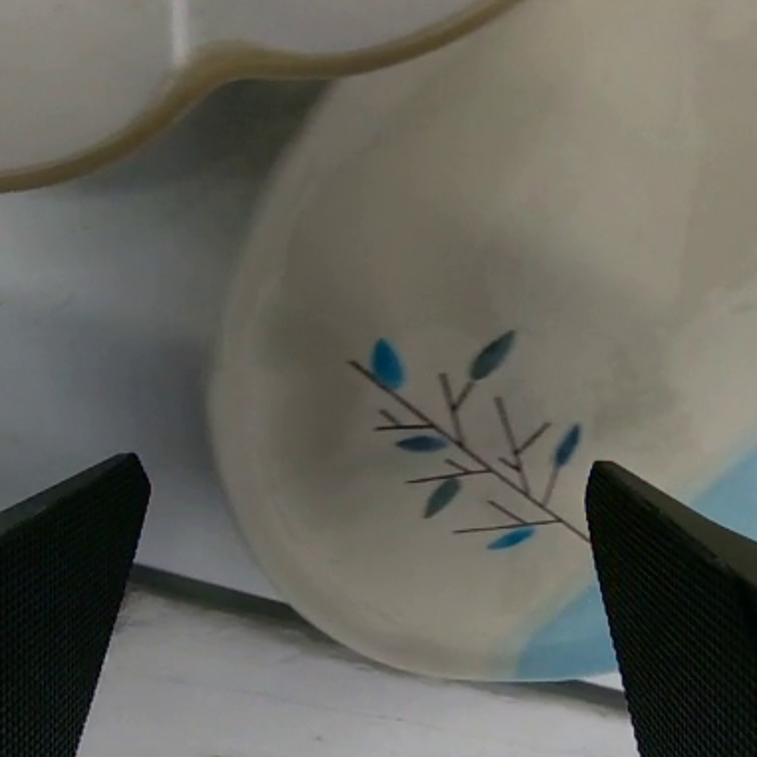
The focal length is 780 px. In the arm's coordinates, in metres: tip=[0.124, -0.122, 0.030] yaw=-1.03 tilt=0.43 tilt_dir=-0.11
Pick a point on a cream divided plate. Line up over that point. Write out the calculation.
Cream divided plate: at (118, 10)
Going straight down, the gripper lands at: (339, 410)
Gap right in the picture ≈ -0.031 m
Gap up in the picture ≈ 0.082 m
Picture right, in the arm's axes = (cos(yaw), sin(yaw)) = (cos(-1.03), sin(-1.03)) = (0.515, -0.857)
Picture up, in the arm's axes = (-sin(yaw), cos(yaw)) = (0.857, 0.515)
Move = gap right × picture right + gap up × picture up = -0.031 × (0.515, -0.857) + 0.082 × (0.857, 0.515) = (0.054, 0.069) m
Goal = tip + move = (0.124, -0.122) + (0.054, 0.069) = (0.178, -0.053) m
Distance to move = √(0.054² + 0.069²) = 0.088 m
Lined up to begin with (within 0.02 m)? 0.088 ≥ 0.02, so no
